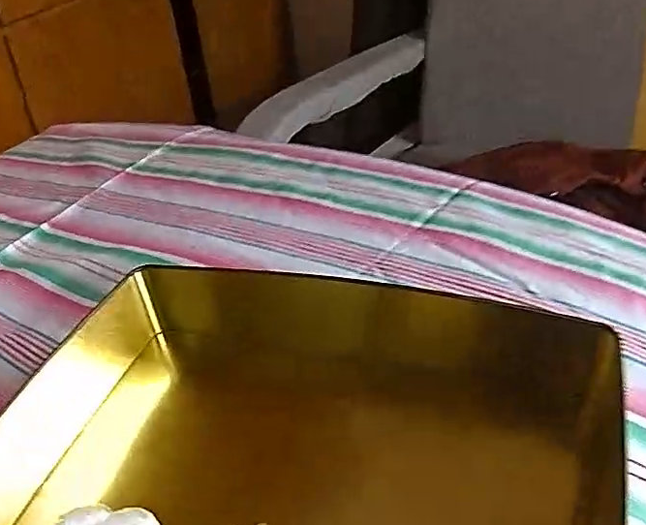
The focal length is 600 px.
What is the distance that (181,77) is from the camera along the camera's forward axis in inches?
47.09

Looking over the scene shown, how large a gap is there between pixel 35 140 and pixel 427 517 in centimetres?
75.9

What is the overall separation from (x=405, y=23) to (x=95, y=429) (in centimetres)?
97.6

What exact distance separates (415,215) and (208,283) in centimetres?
19.0

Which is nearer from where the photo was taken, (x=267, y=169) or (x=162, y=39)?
(x=267, y=169)

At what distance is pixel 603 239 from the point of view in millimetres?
417

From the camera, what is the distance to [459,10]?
37.07 inches

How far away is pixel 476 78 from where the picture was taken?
966mm

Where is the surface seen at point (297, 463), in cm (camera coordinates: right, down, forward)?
(-1.2, 9.6, 27.5)

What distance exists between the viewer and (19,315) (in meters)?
0.415

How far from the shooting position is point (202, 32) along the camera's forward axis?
1185 millimetres

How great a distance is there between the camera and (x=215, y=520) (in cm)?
25.1

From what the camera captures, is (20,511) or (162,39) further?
(162,39)

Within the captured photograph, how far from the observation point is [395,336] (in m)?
0.313

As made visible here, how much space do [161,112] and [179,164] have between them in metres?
0.635

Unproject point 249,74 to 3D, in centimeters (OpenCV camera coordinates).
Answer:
(-16.4, -44.5, 133.7)

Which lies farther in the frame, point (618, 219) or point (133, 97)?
point (133, 97)

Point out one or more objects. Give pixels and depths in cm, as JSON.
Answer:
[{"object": "shallow square tin", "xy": [84, 394], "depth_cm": 30.8}]
